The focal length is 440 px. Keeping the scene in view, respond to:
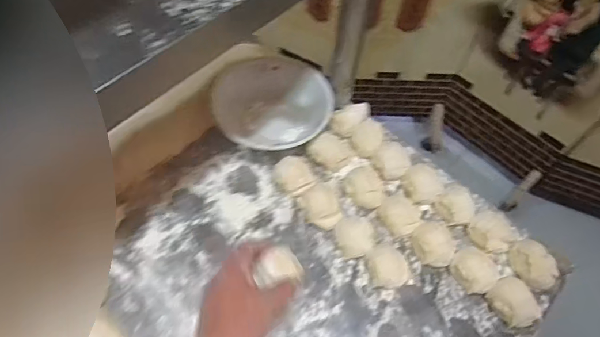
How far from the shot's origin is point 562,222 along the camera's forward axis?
150.9 cm

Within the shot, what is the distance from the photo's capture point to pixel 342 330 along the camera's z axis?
51.1 cm

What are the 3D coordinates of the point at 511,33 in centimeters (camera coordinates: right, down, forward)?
(53.8, -34.6, 111.3)

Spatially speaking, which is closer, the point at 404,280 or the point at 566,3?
the point at 404,280

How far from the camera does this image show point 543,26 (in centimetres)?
103.8

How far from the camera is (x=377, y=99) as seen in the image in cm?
155.4

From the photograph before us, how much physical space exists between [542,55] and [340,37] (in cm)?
78.2

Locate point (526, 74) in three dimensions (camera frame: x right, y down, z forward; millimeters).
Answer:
(606, -252, 1168)

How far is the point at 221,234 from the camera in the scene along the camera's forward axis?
1.846 feet

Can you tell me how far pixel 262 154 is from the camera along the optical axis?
2.074 feet

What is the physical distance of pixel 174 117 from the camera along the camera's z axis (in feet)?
2.01

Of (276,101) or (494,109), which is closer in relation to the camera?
(276,101)

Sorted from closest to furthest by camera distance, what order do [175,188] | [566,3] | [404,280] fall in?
[404,280], [175,188], [566,3]

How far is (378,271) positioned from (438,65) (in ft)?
3.17

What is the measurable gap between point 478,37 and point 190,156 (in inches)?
35.97

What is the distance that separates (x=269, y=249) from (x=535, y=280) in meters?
0.34

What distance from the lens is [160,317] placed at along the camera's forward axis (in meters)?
0.51

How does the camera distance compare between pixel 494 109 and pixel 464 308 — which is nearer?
pixel 464 308

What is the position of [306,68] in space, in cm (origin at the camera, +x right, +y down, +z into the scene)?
(1.0, -14.7, 63.9)

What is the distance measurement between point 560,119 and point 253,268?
1106 mm

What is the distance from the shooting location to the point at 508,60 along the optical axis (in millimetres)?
1176

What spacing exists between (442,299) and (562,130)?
3.077 ft

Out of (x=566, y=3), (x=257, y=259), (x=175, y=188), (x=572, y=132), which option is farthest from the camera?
(x=572, y=132)
